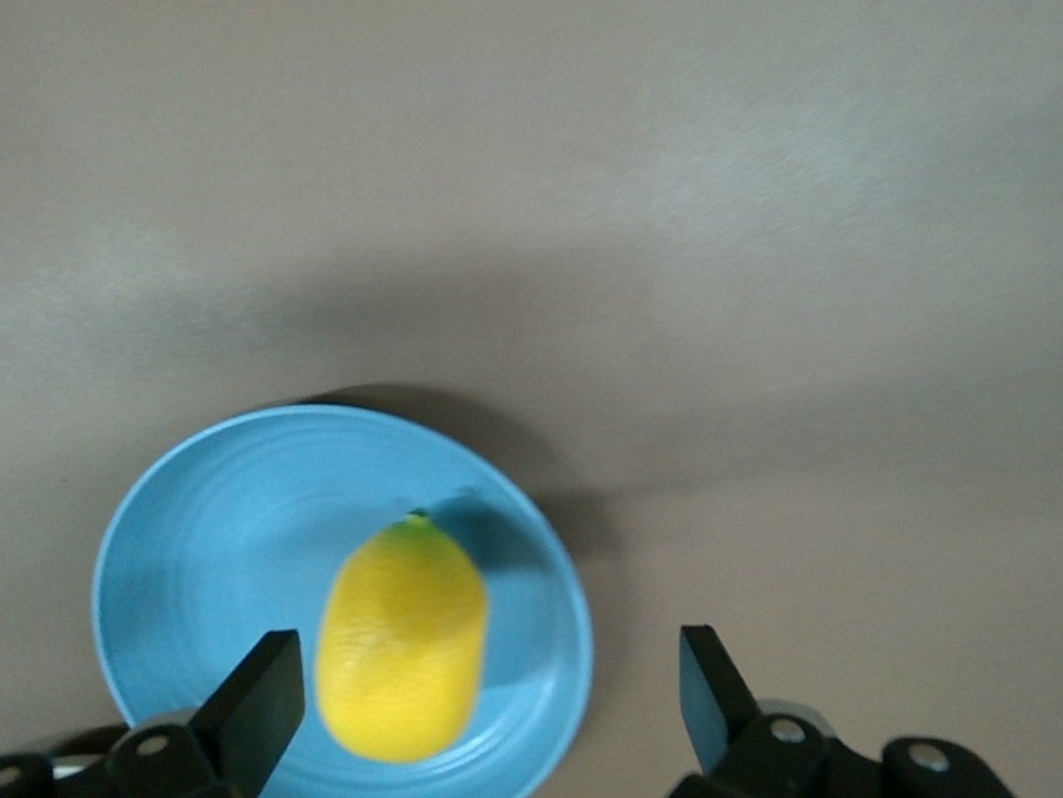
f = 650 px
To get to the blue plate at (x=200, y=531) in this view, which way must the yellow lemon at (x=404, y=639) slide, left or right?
left

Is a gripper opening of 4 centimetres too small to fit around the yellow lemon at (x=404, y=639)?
Yes.

